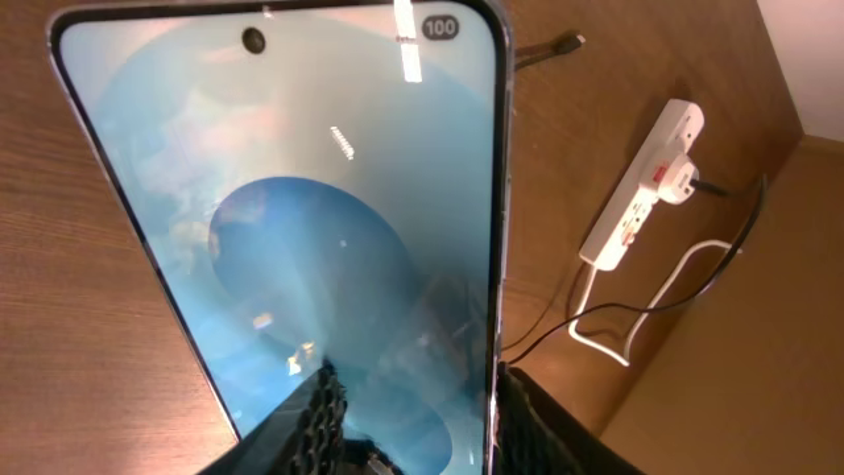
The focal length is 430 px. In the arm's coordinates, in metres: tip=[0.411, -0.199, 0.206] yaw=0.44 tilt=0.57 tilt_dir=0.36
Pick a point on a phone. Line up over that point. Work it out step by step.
Phone: pixel (294, 120)
Going straight down, the gripper lands at: (418, 389)
Offset right in the image ~ -0.016 m
Offset up in the image ~ 0.058 m
Image right, in the arm's axes = (cos(yaw), sin(yaw)) = (cos(0.44), sin(0.44)) = (0.905, 0.426)
Image up, in the arm's axes = (-sin(yaw), cos(yaw)) = (-0.426, 0.905)
Move = offset right * image right + offset up * image up = -0.016 * (0.905, 0.426) + 0.058 * (-0.426, 0.905) = (-0.039, 0.046) m
Goal = tip + move = (0.411, -0.199) + (-0.039, 0.046) = (0.372, -0.153) m
Distance to move = sqrt((-0.039)**2 + 0.046**2) = 0.060 m
Lined up before the move (within 0.02 m)? 0.060 >= 0.02, so no
